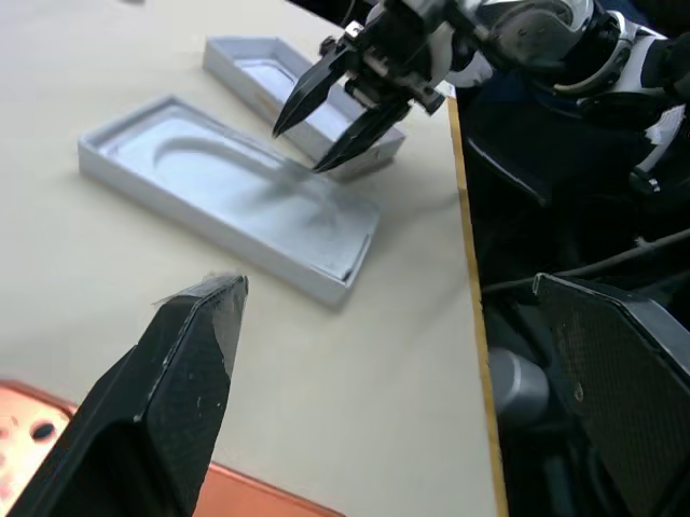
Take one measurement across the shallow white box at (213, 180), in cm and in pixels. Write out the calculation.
True size ≈ 16.7 cm
Edges: (110, 125), (362, 260)
Size in the image = √((362 − 110)² + (260 − 125)²) = 286 px
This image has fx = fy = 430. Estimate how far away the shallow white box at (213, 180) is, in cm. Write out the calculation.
Distance = focal length × true size / size in the image = 430 × 16.7 / 286 = 25.1 cm
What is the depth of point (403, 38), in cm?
27.3
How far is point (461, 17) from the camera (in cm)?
27.2
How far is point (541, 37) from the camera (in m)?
0.290
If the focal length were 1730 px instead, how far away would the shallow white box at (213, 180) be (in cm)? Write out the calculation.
Distance = focal length × true size / size in the image = 1730 × 16.7 / 286 = 101.0 cm
